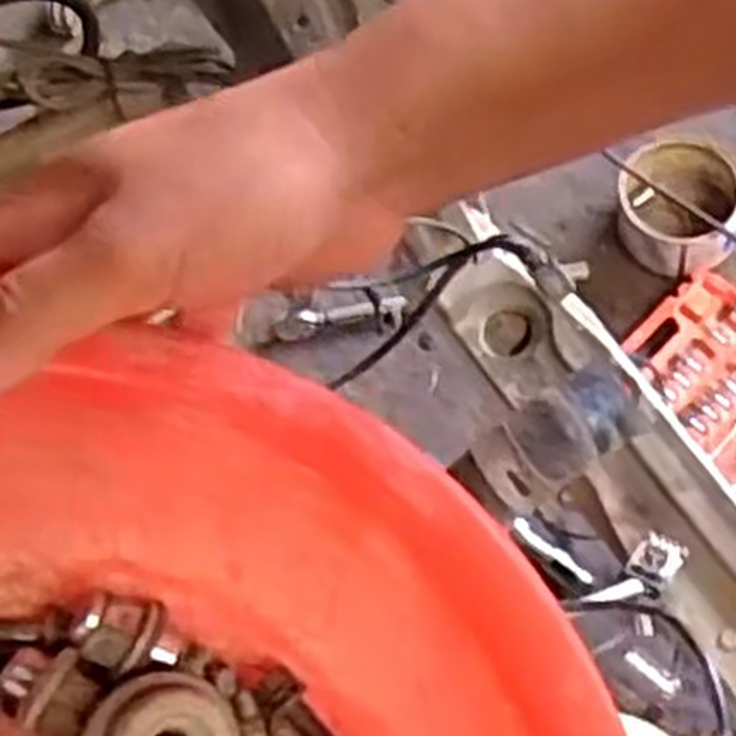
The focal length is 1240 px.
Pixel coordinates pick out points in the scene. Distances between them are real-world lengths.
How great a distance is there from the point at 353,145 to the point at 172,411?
0.097 metres

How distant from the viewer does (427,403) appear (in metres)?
1.502

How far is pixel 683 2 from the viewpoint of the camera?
0.353m

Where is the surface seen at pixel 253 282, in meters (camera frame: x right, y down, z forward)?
(-0.032, -0.024, 0.357)

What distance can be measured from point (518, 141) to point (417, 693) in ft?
0.570

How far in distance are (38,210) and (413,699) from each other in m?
0.186

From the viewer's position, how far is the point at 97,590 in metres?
0.450

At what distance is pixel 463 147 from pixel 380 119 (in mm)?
27

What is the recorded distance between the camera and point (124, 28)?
1.778 meters

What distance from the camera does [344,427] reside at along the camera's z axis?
360 mm

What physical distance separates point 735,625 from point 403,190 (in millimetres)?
645

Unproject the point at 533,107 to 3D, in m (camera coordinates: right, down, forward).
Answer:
(0.049, -0.077, 0.360)

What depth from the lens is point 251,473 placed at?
389 mm

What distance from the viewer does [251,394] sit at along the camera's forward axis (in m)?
0.368

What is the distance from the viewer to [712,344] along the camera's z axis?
1475 millimetres

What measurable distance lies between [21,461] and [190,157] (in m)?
0.129

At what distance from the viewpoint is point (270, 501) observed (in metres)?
0.393

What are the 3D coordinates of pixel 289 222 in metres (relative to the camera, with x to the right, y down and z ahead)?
(-0.021, -0.041, 0.352)
